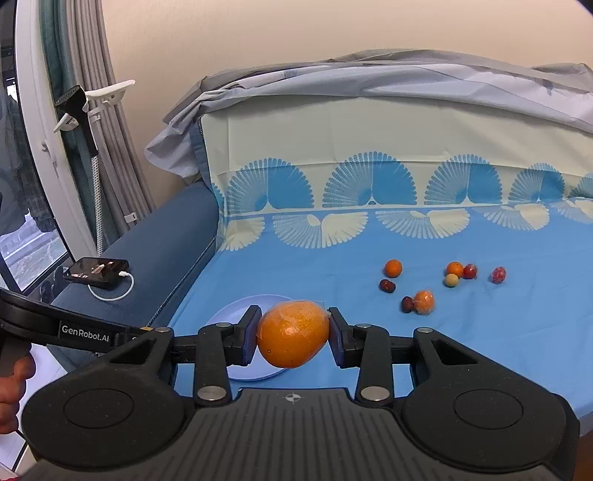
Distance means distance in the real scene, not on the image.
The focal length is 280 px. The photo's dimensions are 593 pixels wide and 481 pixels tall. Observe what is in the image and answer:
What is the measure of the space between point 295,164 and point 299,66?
0.313 meters

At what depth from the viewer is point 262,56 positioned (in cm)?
78.3

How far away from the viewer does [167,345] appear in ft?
0.262

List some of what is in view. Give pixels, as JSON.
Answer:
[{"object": "window", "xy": [26, 237]}]

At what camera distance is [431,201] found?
736 millimetres

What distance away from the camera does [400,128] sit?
0.683 metres

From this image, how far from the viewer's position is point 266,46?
76.1 cm

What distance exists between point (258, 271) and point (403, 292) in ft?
1.110

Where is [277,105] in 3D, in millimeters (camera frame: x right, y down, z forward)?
(-48, -412, 724)

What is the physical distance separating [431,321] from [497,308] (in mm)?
137

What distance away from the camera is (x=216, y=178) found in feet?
2.726

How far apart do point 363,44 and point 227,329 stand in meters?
0.956

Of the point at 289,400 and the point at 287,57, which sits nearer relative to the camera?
the point at 289,400

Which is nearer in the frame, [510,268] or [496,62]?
[510,268]

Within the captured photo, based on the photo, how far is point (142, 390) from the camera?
0.053 metres

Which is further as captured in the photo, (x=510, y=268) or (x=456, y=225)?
(x=456, y=225)

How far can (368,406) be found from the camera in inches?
2.16

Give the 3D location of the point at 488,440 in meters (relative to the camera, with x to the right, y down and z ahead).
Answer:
(0.038, 0.038, 0.034)
